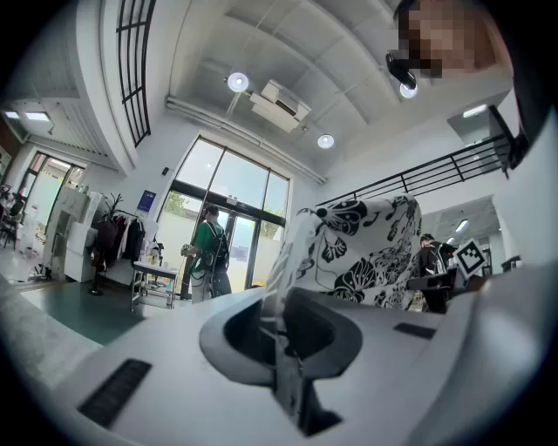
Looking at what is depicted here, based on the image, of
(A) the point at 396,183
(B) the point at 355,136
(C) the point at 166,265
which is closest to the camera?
(C) the point at 166,265

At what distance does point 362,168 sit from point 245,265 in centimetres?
447.4

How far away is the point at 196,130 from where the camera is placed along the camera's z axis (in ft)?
8.89

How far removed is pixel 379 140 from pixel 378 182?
144.3cm

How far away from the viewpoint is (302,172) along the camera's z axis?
4.52m

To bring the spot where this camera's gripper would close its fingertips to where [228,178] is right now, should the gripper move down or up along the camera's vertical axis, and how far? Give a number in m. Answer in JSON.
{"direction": "up", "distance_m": 1.283}

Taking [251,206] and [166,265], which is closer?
[166,265]

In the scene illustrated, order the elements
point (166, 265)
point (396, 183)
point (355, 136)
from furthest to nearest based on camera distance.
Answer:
point (355, 136) > point (396, 183) > point (166, 265)

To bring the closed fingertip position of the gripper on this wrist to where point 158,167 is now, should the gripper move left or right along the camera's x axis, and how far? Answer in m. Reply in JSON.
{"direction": "left", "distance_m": 2.525}

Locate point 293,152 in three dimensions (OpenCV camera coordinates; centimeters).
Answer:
(59.5, -256.9, 448.1)

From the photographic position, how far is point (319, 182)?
4930mm

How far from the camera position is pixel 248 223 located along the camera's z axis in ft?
11.56

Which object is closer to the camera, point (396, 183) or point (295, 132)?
point (396, 183)

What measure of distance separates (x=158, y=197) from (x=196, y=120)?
2.35 m

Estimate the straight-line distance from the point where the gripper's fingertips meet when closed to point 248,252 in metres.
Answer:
3.41

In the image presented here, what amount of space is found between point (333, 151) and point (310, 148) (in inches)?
35.67

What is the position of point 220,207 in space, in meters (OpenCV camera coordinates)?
(-1.403, -0.376, 3.101)

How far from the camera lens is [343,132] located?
12.443 feet

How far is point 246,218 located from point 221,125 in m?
2.60

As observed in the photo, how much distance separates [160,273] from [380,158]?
5.48 meters

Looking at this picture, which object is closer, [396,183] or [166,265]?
[166,265]

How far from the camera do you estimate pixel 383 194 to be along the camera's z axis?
2.97 m

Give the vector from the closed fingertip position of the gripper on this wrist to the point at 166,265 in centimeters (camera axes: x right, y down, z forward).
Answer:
(-193.5, 69.0, 175.5)

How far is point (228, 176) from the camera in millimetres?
3405

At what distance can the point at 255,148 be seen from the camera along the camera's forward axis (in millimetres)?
3692

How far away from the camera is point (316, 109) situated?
10.610 feet

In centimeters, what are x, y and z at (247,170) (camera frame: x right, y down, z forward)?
(-90.0, -159.2, 377.7)
